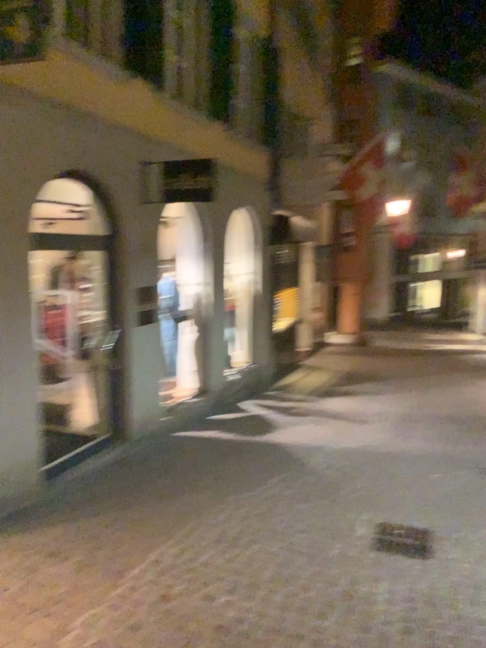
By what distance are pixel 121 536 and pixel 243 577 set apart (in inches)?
36.7

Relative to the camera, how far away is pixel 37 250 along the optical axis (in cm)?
428

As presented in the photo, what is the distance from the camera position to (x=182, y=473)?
4910 mm

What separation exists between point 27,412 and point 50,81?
2.51 metres

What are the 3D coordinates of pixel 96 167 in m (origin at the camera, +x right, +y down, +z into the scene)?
(-1.31, -1.35, 4.84)

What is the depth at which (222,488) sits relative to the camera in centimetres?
459

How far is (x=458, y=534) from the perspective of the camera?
3844 millimetres

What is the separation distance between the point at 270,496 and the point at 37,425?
197 centimetres

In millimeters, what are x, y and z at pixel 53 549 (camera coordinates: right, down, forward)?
(-1186, 1460, 3375)

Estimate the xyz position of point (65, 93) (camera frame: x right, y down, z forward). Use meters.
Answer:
(-1.37, -1.74, 4.18)

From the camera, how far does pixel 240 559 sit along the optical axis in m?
3.36

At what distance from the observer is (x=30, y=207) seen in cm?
400

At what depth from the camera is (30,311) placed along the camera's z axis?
403 cm

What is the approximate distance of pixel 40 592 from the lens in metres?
2.88

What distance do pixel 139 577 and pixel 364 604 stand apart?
1.27m

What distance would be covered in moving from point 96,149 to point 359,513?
3.78m

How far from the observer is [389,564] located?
3371 millimetres
